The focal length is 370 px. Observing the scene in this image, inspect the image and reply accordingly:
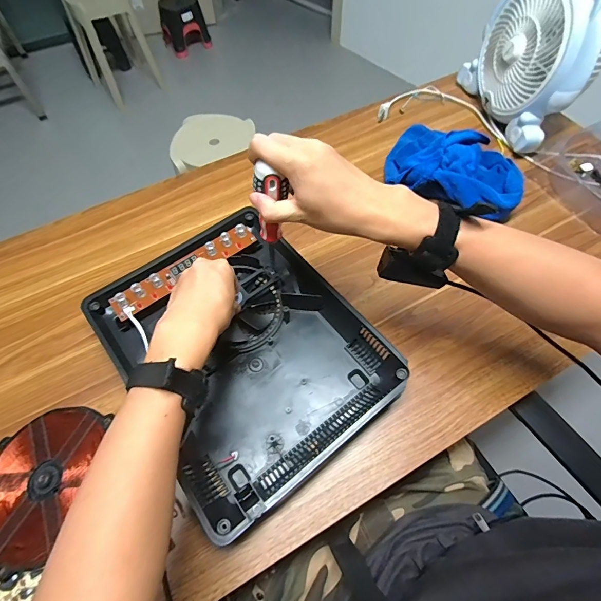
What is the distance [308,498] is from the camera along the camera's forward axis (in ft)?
1.367

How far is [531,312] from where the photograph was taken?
0.355 m

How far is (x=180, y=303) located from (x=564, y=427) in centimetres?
56.2

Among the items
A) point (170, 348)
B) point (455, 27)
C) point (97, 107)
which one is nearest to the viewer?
point (170, 348)

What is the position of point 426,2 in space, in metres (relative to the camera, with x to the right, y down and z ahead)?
(0.576, -1.359, 1.693)

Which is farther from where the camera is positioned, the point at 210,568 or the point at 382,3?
the point at 382,3

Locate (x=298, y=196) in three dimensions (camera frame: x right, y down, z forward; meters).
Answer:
(-0.002, -0.096, 0.343)

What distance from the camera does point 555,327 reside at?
35.3 cm

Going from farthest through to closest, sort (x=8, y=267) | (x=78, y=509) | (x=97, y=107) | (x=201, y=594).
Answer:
1. (x=97, y=107)
2. (x=8, y=267)
3. (x=201, y=594)
4. (x=78, y=509)

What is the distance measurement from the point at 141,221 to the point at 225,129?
691 mm

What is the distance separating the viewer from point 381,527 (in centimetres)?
53.2

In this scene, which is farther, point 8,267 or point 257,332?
point 8,267

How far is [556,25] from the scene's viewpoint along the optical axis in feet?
1.912

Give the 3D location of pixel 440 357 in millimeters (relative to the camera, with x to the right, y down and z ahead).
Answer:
(187, 77, 495)

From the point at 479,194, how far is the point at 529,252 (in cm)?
27.7

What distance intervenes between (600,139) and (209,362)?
0.816 metres

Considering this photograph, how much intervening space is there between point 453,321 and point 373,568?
0.349 meters

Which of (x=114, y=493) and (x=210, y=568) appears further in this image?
(x=210, y=568)

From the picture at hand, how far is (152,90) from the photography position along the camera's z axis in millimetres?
2032

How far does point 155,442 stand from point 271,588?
38.1cm

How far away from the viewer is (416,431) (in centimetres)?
45.3

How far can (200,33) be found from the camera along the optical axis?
7.511ft

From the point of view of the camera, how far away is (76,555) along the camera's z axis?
22.6 cm
